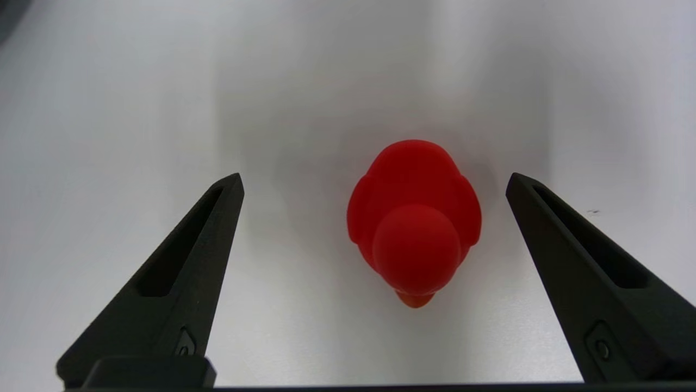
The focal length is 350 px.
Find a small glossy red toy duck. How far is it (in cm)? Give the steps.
Location: (414, 220)
Opposite edges: (370, 167), (459, 264)
Span in pixels = √((459 − 370)² + (264 − 167)²) = 132 px
Actual span ≈ 4.4 cm
Depth = focal length × actual span ÷ span in pixels = 350 × 4.4 ÷ 132 = 11.7 cm
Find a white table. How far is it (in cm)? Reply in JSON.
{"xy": [109, 109], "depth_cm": 15.7}
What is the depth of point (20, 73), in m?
0.16
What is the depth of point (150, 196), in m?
0.15
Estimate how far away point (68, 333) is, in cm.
15.9
